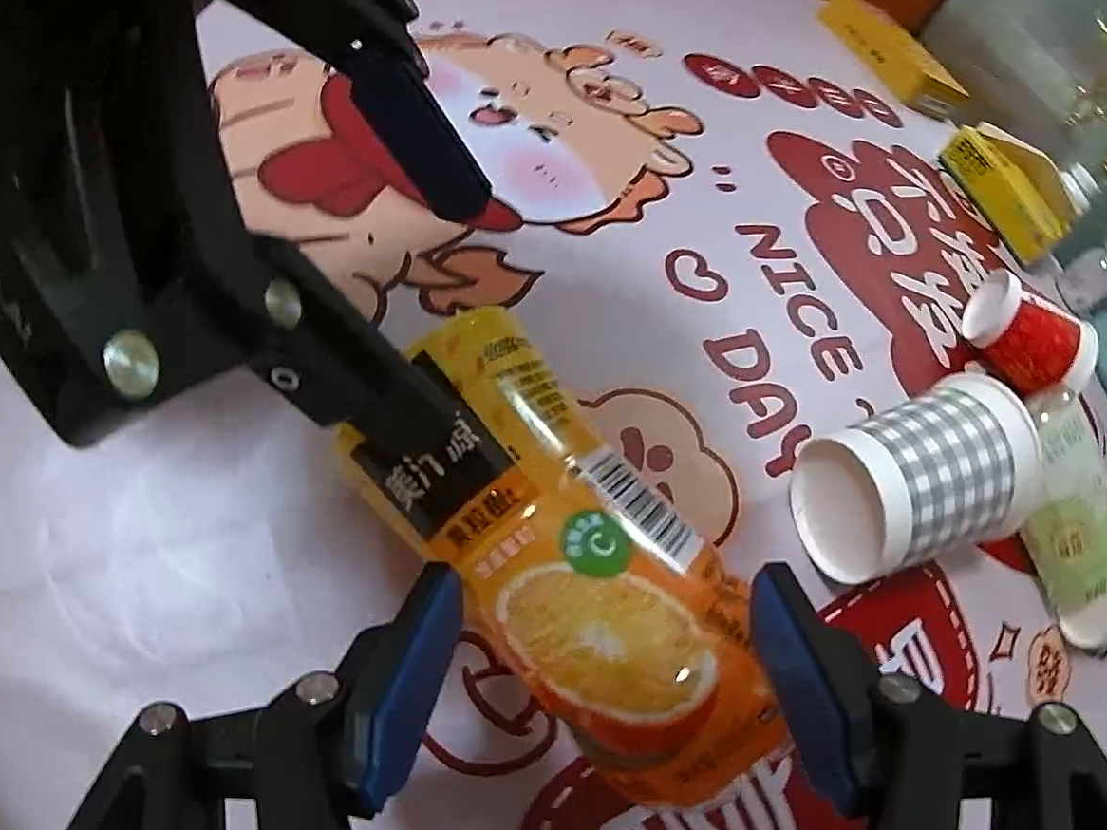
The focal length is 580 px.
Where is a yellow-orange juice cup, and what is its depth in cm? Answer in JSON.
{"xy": [595, 592], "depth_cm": 11.6}
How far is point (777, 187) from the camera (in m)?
0.31
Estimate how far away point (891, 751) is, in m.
0.07
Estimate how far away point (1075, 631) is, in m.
0.23
